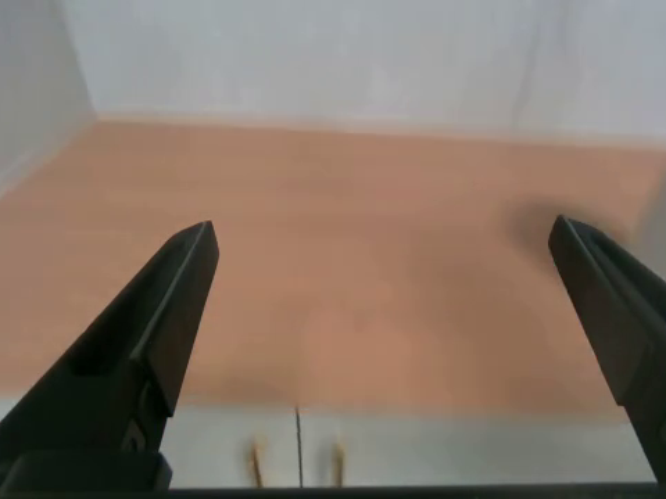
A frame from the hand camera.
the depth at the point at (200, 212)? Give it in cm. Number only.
57.8
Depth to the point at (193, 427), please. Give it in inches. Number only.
15.4
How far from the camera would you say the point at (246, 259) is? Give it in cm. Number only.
50.7
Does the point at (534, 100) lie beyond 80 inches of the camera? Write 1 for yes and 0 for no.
0
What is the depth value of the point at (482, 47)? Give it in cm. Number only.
76.1
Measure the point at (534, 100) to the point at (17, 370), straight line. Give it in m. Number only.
0.854
